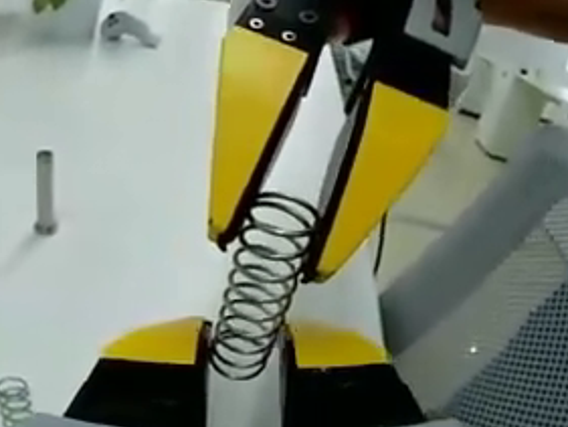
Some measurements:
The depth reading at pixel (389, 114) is nine centimetres.
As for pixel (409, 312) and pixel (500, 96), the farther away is pixel (500, 96).
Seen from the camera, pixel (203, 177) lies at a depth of thirty-seven centimetres.
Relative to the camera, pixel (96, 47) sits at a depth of sixty-five centimetres.
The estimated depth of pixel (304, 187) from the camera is forty centimetres.
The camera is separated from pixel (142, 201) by thirty-two centimetres.
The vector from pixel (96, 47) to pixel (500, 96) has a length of three hundred forty-one centimetres.
